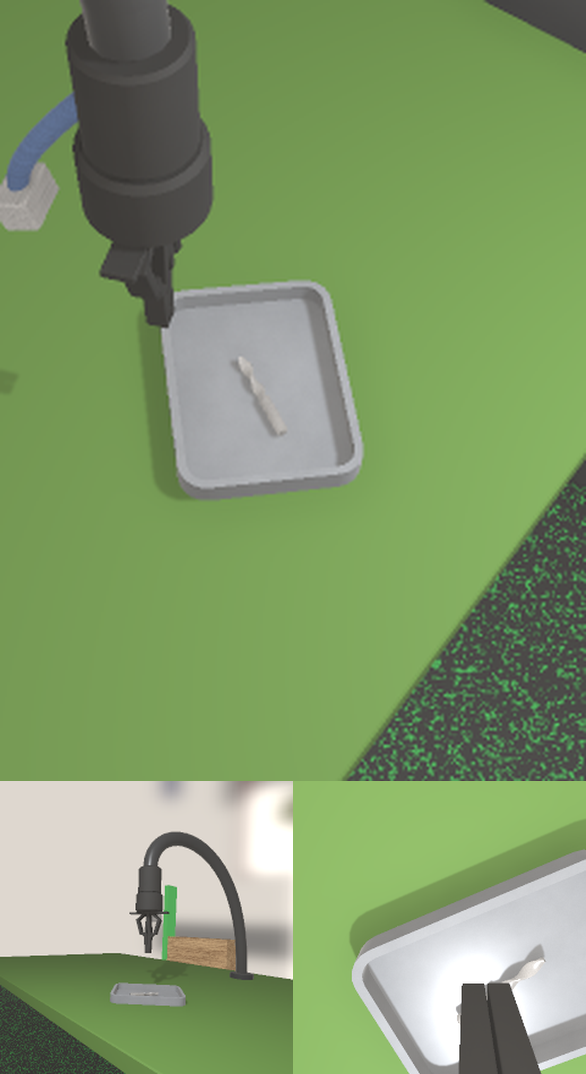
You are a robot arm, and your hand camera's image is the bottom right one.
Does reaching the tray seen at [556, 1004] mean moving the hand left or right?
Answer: Right.
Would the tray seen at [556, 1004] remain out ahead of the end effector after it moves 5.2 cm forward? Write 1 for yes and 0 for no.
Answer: 1
